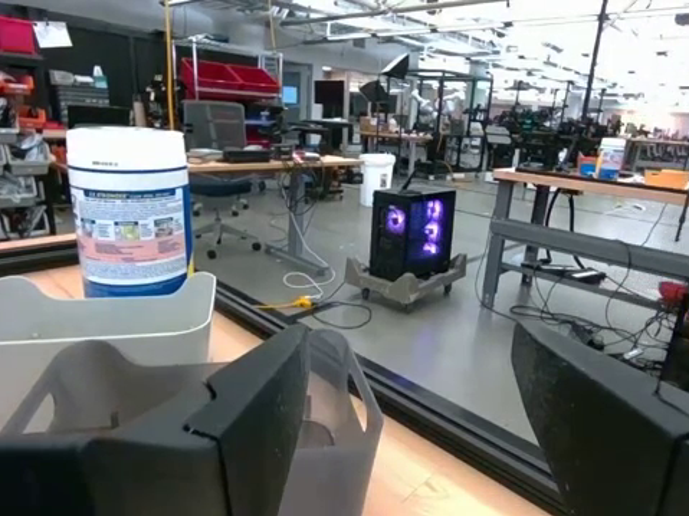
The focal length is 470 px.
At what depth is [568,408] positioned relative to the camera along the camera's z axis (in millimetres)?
81

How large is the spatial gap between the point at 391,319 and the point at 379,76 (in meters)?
3.072

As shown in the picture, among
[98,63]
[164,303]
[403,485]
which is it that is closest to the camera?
[403,485]

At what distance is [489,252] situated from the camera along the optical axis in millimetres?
2748

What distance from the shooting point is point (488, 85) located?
5055 millimetres

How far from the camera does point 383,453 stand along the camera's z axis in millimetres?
355

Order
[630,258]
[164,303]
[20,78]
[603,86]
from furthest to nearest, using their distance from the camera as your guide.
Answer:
[603,86] > [20,78] > [630,258] > [164,303]

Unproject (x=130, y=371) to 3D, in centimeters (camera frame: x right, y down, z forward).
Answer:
(-15.6, 8.3, 34.5)

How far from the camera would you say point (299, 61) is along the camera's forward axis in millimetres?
5072

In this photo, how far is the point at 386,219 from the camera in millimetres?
2835

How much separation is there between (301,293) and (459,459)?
8.463 ft

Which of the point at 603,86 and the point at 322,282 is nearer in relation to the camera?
the point at 322,282

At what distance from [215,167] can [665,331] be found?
108.74 inches

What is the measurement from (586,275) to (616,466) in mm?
2816

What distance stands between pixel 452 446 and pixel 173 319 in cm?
29.4

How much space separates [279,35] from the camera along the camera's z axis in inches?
201.39

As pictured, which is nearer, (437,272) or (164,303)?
(164,303)

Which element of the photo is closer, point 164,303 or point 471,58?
point 164,303

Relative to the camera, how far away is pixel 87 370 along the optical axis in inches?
13.12

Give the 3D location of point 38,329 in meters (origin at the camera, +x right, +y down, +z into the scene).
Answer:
(-0.293, 0.069, 0.456)

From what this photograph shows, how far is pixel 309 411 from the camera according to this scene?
0.374 m

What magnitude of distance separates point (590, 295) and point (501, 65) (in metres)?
3.135

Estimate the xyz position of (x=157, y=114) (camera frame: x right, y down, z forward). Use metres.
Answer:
(-1.401, -1.081, 3.558)
